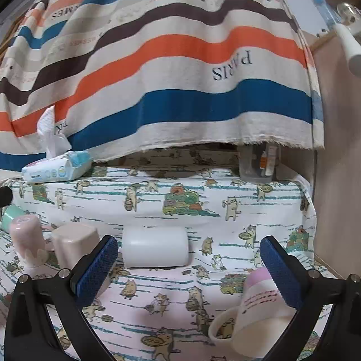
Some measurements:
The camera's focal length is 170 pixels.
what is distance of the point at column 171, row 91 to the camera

Close to 29.0 cm.

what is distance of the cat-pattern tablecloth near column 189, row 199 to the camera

Close to 33.1 cm.

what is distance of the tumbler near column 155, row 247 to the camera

Close to 26.7 cm.

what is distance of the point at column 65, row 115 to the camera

Close to 39.9 cm.

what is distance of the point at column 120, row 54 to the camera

Close to 32.4 cm.

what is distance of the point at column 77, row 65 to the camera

Close to 36.4 cm.

